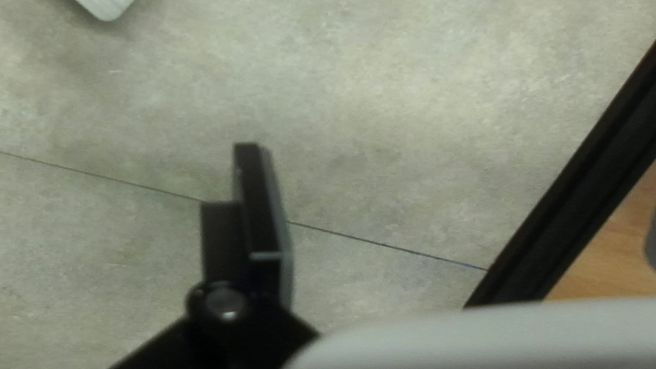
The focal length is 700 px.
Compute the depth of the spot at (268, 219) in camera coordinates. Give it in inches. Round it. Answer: Around 5 inches
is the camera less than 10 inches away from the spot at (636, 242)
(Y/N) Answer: N
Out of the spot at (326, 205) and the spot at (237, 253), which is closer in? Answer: The spot at (237, 253)
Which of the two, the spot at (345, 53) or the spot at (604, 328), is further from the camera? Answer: The spot at (345, 53)
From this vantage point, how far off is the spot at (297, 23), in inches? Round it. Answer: Around 10 inches
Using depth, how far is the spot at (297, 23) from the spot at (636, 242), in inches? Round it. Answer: Around 8 inches
